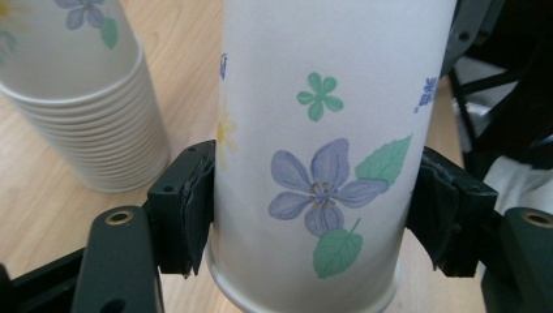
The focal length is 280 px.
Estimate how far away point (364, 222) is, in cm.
7.1
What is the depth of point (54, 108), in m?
0.138
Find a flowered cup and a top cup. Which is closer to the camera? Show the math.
Flowered cup: at (330, 63), depth ≈ 5.6 cm
Top cup: at (69, 46), depth ≈ 12.1 cm
Depths: 5.6 < 12.1
Closer to the camera: flowered cup
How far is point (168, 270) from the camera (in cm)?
7.7
